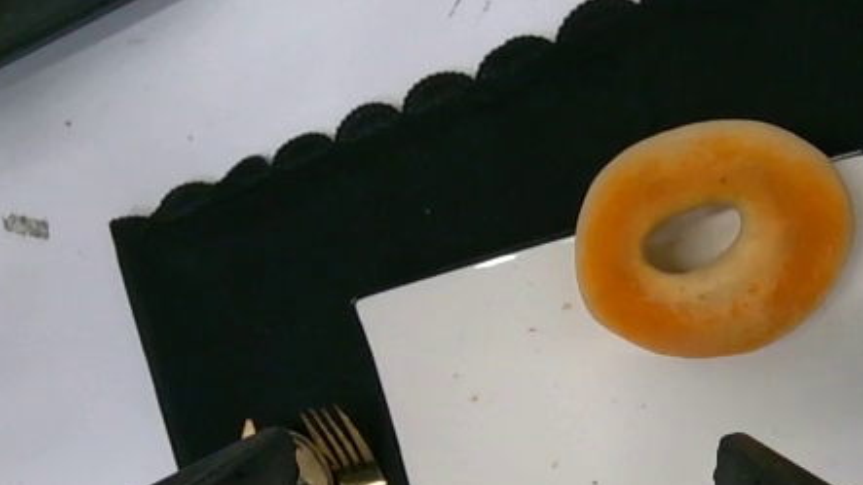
(1) Starting from the middle of the photo, should the arm slide right or left to touch the orange bagel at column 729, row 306?
Solution: right
(2) Pushed sideways the long way to the frame's border, which border does the orange bagel hit, right or left?
Solution: left
